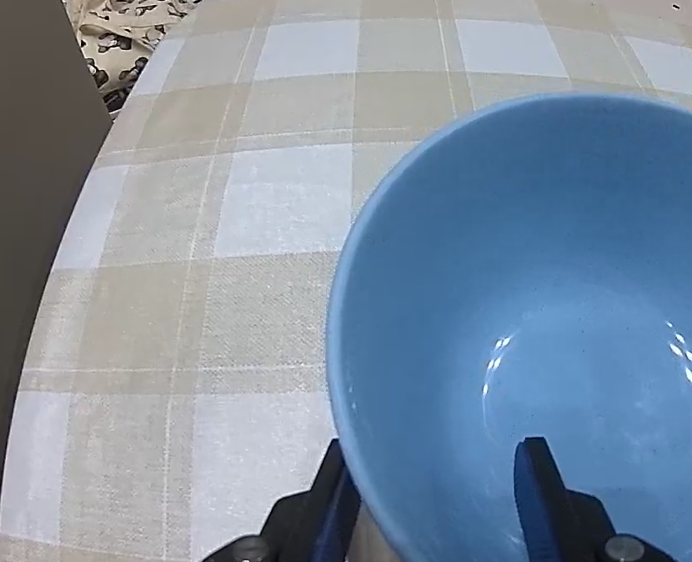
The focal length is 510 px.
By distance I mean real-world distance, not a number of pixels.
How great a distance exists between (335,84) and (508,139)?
8.06 inches

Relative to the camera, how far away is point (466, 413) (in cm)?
15.2

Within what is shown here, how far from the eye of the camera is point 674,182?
148 millimetres

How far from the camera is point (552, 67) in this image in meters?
0.325

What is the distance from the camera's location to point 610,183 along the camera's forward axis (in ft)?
0.517

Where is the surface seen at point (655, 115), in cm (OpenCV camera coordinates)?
(9.8, -5.7, 13.9)

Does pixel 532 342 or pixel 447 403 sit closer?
pixel 447 403

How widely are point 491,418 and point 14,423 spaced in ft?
0.769

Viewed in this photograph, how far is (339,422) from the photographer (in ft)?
0.316

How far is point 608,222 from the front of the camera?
164 mm

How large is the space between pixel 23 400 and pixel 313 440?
16.0 centimetres

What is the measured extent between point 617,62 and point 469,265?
28.9 centimetres

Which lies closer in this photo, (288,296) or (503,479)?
(503,479)

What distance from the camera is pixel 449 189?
0.478ft

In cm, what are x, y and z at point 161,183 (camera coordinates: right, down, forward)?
(-11.2, -5.9, 29.1)

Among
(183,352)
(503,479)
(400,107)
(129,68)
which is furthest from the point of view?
(129,68)

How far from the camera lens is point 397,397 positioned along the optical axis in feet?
0.418

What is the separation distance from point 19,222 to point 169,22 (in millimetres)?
695

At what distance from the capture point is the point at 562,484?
87 millimetres

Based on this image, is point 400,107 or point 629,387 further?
point 400,107

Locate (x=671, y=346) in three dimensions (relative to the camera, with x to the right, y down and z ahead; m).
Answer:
(0.119, 0.023, 0.160)

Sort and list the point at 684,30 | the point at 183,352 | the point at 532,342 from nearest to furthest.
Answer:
the point at 532,342 < the point at 183,352 < the point at 684,30

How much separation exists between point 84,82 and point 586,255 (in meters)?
0.540
